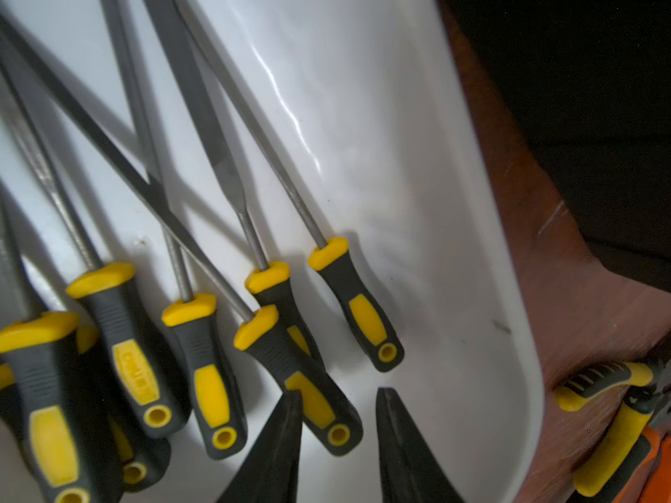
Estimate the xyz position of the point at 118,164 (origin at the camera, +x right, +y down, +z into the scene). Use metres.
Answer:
(-0.063, -0.024, 0.084)

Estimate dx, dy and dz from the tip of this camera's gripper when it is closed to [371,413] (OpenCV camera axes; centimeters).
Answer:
(1.5, 2.6, 4.7)

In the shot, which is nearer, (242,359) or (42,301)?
(42,301)

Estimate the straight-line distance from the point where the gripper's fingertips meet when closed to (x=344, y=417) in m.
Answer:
0.007

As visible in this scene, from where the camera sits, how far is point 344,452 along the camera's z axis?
102 mm

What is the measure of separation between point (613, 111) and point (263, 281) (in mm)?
124

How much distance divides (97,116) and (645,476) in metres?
0.440

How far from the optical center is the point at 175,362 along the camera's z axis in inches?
4.30

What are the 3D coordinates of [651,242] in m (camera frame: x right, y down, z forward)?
(0.138, -0.004, 0.117)

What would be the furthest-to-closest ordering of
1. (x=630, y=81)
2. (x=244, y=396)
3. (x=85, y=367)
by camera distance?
1. (x=244, y=396)
2. (x=85, y=367)
3. (x=630, y=81)

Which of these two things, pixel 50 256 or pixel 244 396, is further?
pixel 244 396

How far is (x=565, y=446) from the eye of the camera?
0.721 feet

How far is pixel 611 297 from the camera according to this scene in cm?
18.6

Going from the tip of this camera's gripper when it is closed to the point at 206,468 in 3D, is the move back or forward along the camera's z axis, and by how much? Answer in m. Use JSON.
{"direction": "forward", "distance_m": 0.028}

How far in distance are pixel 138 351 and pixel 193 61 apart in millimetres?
89

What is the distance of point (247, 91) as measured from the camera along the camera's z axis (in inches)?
3.57

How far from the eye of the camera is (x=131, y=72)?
8.0cm

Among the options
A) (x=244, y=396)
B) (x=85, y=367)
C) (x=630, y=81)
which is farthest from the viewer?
(x=244, y=396)

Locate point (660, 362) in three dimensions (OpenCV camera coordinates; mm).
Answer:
(250, 79, 208)

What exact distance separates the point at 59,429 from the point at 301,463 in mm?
93

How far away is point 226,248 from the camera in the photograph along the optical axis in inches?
4.04

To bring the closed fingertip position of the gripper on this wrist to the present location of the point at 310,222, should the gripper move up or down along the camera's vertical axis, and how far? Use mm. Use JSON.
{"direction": "up", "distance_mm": 60}

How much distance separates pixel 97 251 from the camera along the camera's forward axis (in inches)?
3.64

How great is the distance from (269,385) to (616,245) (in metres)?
0.180

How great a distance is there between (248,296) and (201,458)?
0.070 m

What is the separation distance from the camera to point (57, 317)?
8.6 cm
